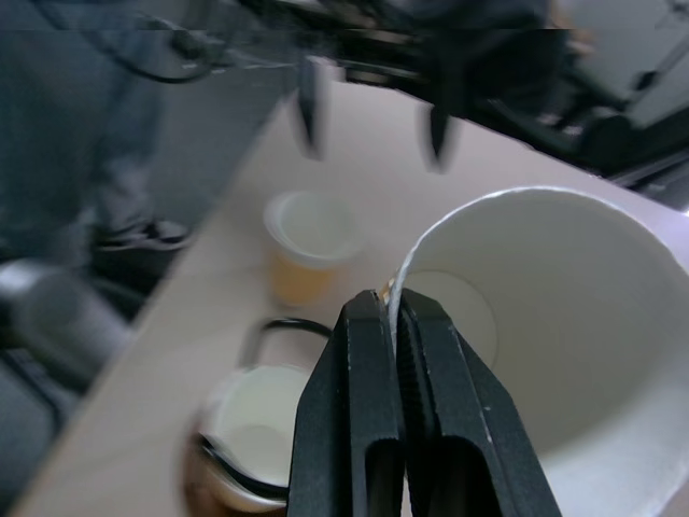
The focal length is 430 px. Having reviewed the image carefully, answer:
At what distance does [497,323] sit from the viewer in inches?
5.93

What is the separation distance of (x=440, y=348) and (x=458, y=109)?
0.712 ft

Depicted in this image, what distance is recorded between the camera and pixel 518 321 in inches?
5.56

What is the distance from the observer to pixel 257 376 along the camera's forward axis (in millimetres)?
217

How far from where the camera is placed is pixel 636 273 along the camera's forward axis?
0.10 meters

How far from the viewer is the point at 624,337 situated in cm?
10.5

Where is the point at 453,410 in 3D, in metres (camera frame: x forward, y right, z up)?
(0.060, 0.016, -0.022)

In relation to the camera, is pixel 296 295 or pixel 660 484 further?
pixel 296 295

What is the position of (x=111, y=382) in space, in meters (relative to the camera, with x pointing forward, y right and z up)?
(0.300, -0.162, -0.089)

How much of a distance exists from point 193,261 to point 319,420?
0.35 metres

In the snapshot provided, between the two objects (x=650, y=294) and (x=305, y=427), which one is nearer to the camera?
(x=305, y=427)

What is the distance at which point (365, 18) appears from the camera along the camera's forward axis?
0.811 feet

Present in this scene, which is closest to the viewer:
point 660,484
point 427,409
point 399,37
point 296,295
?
point 427,409

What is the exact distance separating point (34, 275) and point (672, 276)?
1.640 feet

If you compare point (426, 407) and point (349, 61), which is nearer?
point (426, 407)

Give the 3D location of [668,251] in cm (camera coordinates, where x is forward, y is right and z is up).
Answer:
(9.4, 7.3, 0.2)

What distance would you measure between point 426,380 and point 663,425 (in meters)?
0.07

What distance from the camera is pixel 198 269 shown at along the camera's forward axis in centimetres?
38.1

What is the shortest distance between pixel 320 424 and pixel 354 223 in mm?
294

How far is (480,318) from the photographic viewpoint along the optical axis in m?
0.15

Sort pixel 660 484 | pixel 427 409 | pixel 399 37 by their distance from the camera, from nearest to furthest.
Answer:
1. pixel 427 409
2. pixel 660 484
3. pixel 399 37

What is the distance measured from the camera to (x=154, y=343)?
12.92 inches
